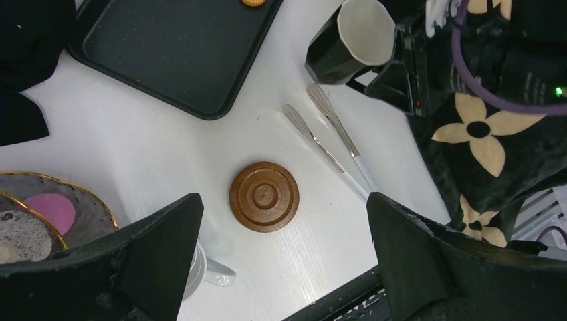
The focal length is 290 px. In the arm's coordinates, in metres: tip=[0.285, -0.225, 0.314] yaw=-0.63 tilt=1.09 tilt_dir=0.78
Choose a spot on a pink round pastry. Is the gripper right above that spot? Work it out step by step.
Pink round pastry: at (52, 204)
Spot straight below the gripper: (228, 208)
Gap right in the picture ≈ -0.210 m
Gap up in the picture ≈ 0.005 m
Picture right, in the arm's axes = (cos(yaw), sin(yaw)) = (cos(-0.63), sin(-0.63)) = (0.808, -0.589)
Picture up, in the arm's axes = (-sin(yaw), cos(yaw)) = (0.589, 0.808)
Move = gap right × picture right + gap up × picture up = -0.210 × (0.808, -0.589) + 0.005 × (0.589, 0.808) = (-0.167, 0.128) m
Goal = tip + move = (0.285, -0.225) + (-0.167, 0.128) = (0.118, -0.097) m
Distance to move = √((-0.167)² + 0.128²) = 0.210 m
Lined up (within 0.02 m)? 0.210 ≥ 0.02, so no
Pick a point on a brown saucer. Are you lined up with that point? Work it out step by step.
Brown saucer: at (265, 190)
Spot straight below the gripper: (228, 208)
Gap right in the picture ≈ 0.054 m
Gap up in the picture ≈ 0.027 m
Picture right, in the arm's axes = (cos(yaw), sin(yaw)) = (cos(-0.63), sin(-0.63)) = (0.808, -0.589)
Picture up, in the arm's axes = (-sin(yaw), cos(yaw)) = (0.589, 0.808)
Move = gap right × picture right + gap up × picture up = 0.054 × (0.808, -0.589) + 0.027 × (0.589, 0.808) = (0.060, -0.010) m
Goal = tip + move = (0.285, -0.225) + (0.060, -0.010) = (0.345, -0.235) m
Distance to move = √(0.060² + (-0.010)²) = 0.061 m
Lined up (within 0.02 m)? 0.061 ≥ 0.02, so no
